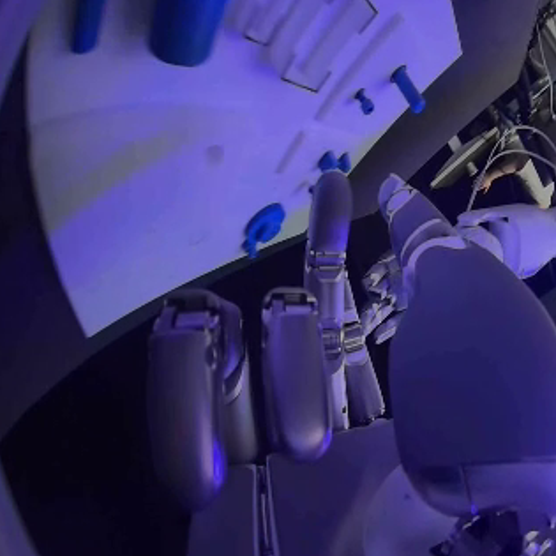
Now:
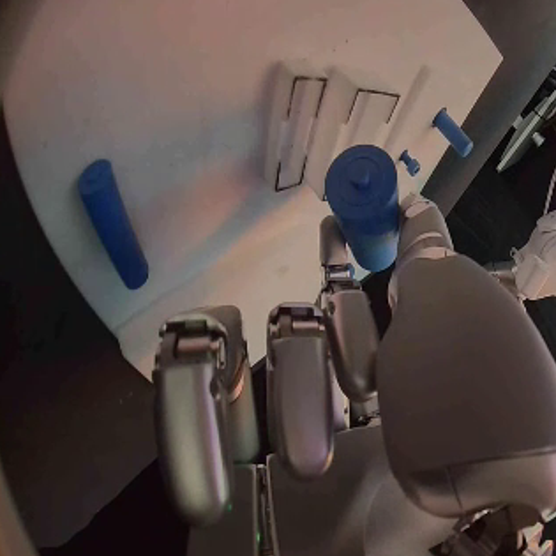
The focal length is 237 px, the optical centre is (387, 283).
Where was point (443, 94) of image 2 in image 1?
[405, 54]
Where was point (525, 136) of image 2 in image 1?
[460, 162]
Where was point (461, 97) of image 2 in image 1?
[421, 68]
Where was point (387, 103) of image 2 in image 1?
[365, 12]
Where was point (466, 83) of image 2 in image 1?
[426, 57]
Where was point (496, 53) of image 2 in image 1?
[458, 45]
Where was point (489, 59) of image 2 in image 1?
[452, 46]
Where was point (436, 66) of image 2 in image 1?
[408, 19]
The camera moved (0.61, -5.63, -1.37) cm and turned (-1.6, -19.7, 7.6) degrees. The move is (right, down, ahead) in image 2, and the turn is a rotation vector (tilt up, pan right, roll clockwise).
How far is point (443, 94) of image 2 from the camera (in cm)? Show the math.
Match in image 1: (405, 54)
Lens distortion: too large to triangulate
Depth ≈ 19.3 cm
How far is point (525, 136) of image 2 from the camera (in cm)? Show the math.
Match in image 1: (460, 162)
Lens distortion: too large to triangulate
Depth ≈ 150.0 cm
